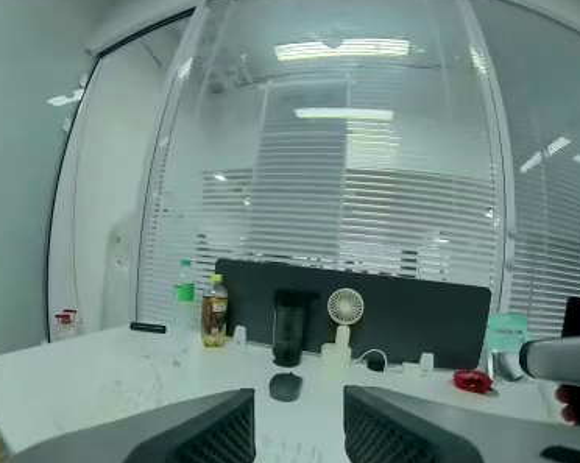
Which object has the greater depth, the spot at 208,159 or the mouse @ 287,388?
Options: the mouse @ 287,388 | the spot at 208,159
the spot at 208,159

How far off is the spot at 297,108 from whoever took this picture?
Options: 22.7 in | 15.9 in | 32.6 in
32.6 in

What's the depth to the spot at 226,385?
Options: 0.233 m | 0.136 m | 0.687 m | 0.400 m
0.400 m

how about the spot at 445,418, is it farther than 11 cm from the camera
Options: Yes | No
No

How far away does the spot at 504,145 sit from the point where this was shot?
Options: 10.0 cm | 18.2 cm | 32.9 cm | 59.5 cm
59.5 cm

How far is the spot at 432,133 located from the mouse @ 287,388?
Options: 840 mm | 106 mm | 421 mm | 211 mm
840 mm

